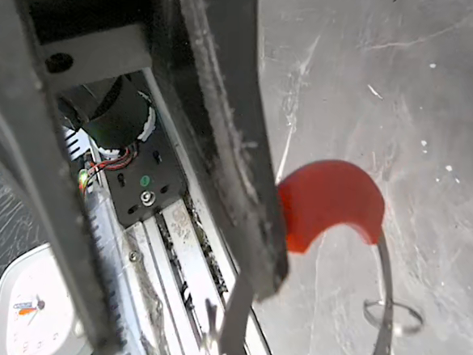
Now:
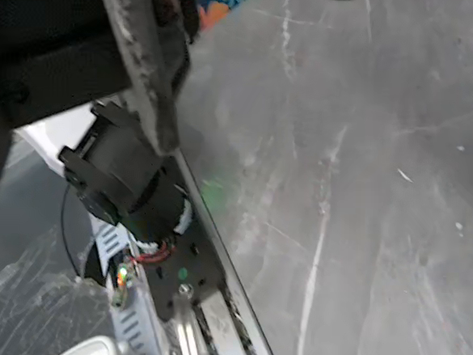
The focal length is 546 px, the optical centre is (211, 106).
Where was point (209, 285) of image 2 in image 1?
[171, 192]
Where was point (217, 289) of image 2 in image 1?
[179, 197]
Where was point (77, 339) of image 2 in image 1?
[36, 241]
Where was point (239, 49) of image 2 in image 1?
out of view
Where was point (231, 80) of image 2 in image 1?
out of view
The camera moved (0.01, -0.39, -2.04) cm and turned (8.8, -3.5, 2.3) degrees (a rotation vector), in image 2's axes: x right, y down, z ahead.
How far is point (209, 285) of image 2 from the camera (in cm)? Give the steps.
In image 1: (171, 192)
Lens distortion: small, but non-square pixels can throw off triangulation
Estimated depth ≈ 49.8 cm
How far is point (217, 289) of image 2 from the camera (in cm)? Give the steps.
In image 1: (179, 197)
Lens distortion: small, but non-square pixels can throw off triangulation
Estimated depth ≈ 49.6 cm
